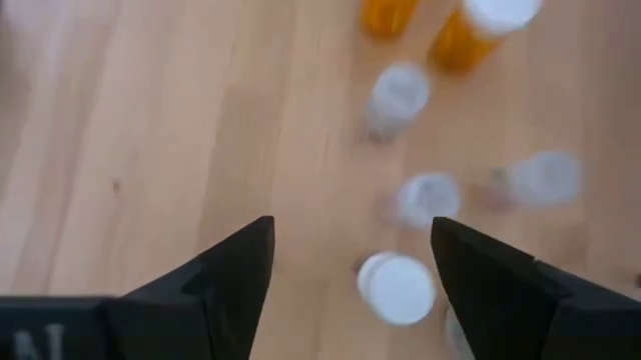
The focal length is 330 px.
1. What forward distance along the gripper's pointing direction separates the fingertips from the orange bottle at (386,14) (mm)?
I'd say 176 mm.
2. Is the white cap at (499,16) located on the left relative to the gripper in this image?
No
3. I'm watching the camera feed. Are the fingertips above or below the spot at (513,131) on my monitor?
The fingertips appear below the spot at (513,131) in the photo.
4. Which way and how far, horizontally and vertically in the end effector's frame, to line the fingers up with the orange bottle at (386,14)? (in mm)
It's 38 mm right and 88 mm up.
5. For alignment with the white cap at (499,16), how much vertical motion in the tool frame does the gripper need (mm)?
Approximately 81 mm up.
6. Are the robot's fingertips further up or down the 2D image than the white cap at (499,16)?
In the 2D image, the robot's fingertips appear further down.
